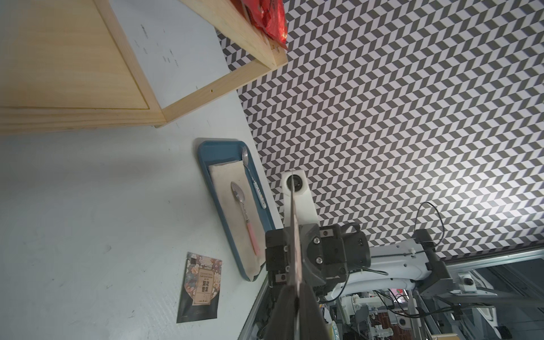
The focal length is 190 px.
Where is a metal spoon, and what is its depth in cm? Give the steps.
Position in the image: (244, 150)
Endpoints: (242, 148), (263, 208)
Size in the image = sqrt((263 - 242)**2 + (208 - 148)**2) = 64 px
Physical size ~ 18.6 cm
Depth = focal length * physical size / size in the image = 190 * 18.6 / 64 = 55.2 cm
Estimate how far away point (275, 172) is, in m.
0.735
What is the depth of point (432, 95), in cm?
57.1
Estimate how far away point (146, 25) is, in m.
0.341
